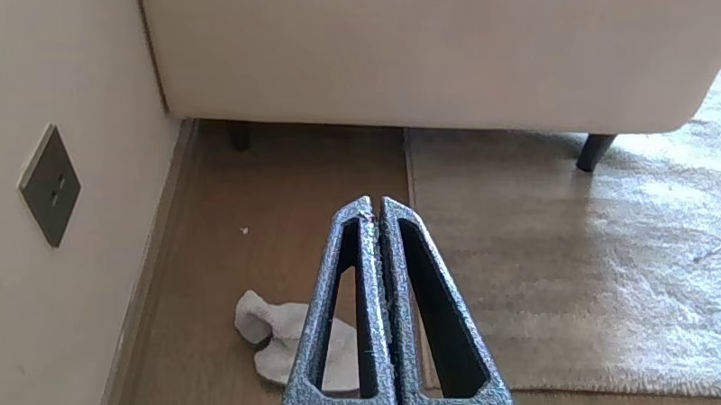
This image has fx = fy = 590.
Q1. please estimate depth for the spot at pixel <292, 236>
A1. 98.4 centimeters

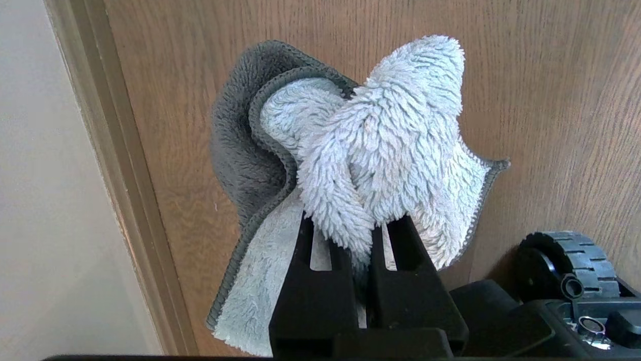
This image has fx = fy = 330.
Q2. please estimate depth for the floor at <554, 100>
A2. 44.7 centimeters

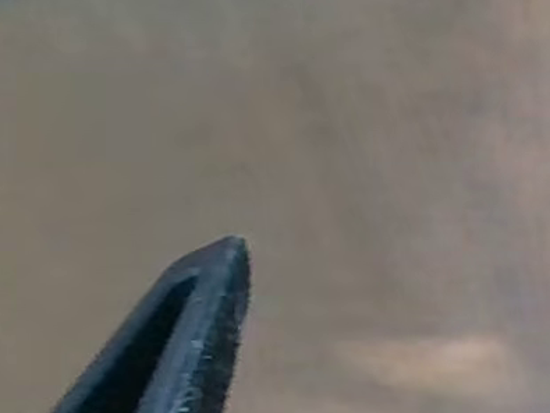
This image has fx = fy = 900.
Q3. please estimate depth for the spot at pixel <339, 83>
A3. 24.7 centimeters

